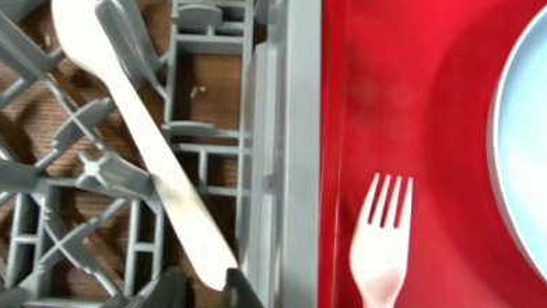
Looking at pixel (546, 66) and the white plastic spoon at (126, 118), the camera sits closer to the white plastic spoon at (126, 118).
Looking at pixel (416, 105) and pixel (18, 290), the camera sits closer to pixel (18, 290).
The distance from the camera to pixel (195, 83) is 22cm.
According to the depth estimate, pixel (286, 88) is 13cm from the camera.
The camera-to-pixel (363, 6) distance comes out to 24cm.
